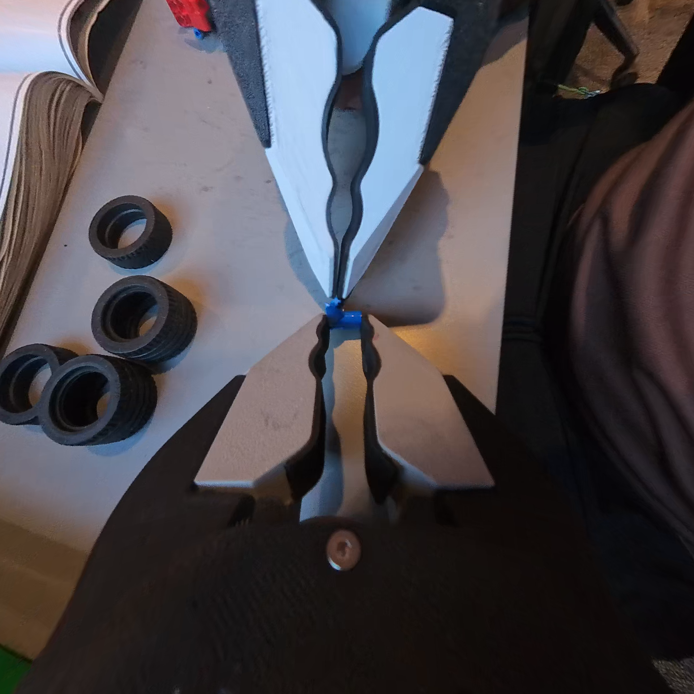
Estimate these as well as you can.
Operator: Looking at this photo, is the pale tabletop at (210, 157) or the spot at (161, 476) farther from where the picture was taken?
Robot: The pale tabletop at (210, 157).
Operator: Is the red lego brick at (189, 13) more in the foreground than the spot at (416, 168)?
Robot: No.
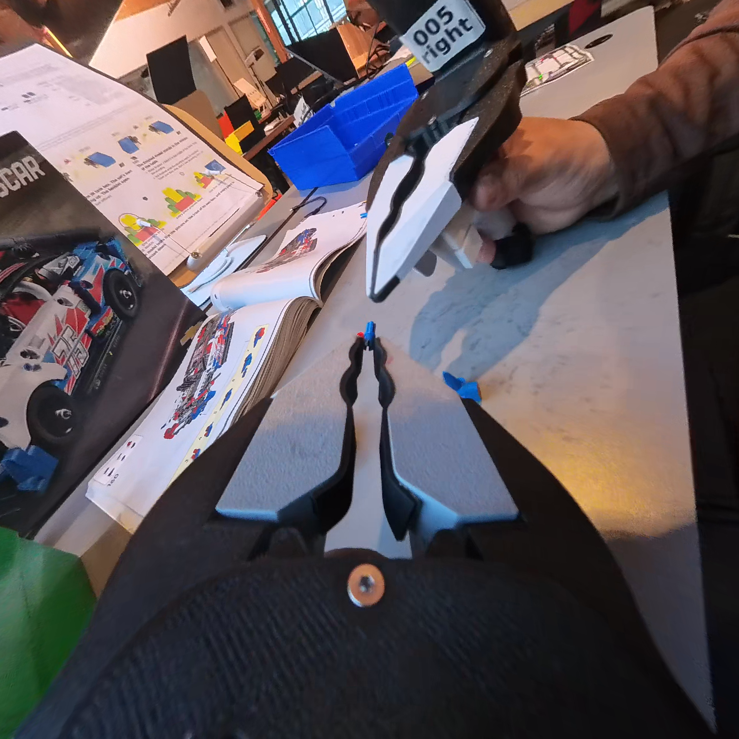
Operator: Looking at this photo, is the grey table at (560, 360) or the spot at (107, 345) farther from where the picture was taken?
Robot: The spot at (107, 345).
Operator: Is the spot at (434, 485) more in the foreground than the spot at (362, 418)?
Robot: Yes.
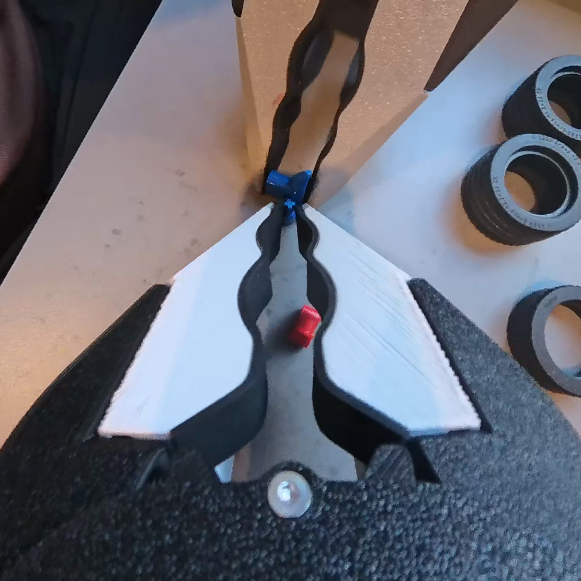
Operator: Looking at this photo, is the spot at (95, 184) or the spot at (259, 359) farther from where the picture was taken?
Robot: The spot at (95, 184).
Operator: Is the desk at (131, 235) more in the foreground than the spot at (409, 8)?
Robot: No.
